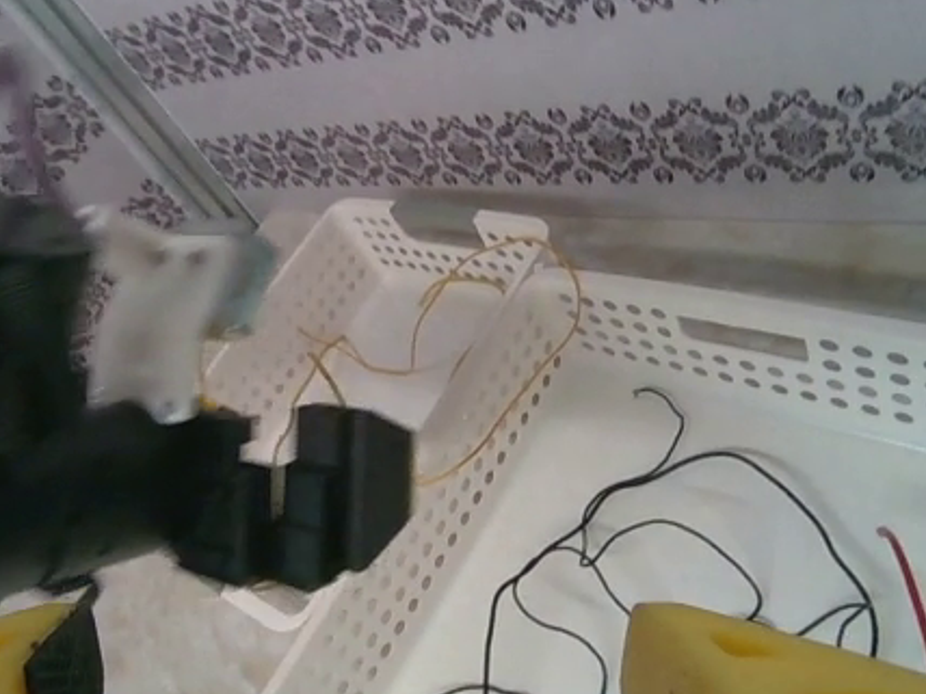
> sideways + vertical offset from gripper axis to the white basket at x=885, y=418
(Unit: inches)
Right: 10.4 inches / down: 6.0 inches
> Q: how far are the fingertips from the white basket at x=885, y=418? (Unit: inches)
Roughly 16.5 inches
